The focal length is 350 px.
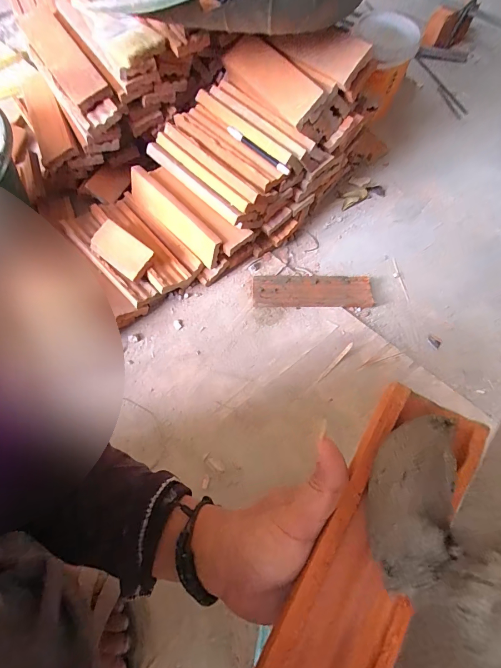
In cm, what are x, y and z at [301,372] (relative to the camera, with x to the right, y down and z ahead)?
(8.6, 6.4, 57.6)

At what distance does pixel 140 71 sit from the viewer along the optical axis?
1.747ft

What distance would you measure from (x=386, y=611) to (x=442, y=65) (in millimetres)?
1419

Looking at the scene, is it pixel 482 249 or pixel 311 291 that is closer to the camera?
pixel 311 291

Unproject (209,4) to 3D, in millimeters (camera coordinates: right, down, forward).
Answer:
(-52, -415, 436)

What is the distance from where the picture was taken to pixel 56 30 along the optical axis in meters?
0.571

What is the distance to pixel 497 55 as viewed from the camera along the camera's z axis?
108.0 centimetres

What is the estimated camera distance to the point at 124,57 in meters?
0.498

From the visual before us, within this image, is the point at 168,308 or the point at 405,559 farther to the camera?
the point at 168,308

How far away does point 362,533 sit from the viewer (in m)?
0.201

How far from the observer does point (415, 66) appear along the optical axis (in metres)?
1.045

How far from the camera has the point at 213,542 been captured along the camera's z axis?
0.705 feet

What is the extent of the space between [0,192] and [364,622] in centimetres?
74.4

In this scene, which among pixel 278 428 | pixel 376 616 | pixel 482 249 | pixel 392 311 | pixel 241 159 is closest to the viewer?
pixel 376 616

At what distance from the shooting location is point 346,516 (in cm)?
20.3

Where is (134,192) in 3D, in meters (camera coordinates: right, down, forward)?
(-0.215, -0.263, 0.638)

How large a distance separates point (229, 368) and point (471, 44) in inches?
53.84

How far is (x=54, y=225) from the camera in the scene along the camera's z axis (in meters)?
0.620

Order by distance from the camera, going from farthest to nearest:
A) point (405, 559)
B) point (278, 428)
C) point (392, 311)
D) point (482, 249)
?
point (482, 249)
point (392, 311)
point (278, 428)
point (405, 559)

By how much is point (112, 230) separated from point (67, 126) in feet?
0.634

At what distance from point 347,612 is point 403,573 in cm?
4.6

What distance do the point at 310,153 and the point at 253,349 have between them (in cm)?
34.1

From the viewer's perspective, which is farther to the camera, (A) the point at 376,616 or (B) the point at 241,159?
(B) the point at 241,159
